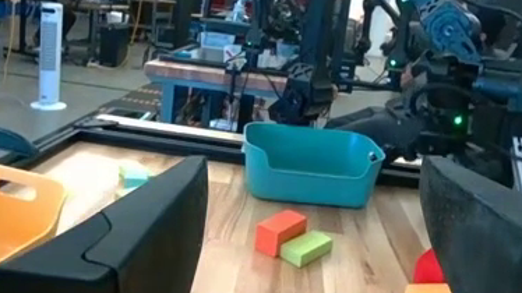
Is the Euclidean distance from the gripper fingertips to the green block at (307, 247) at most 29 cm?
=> No.
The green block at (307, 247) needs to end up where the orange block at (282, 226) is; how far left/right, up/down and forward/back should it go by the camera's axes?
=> 2.8 cm to the left, 2.0 cm up and 1.1 cm forward.
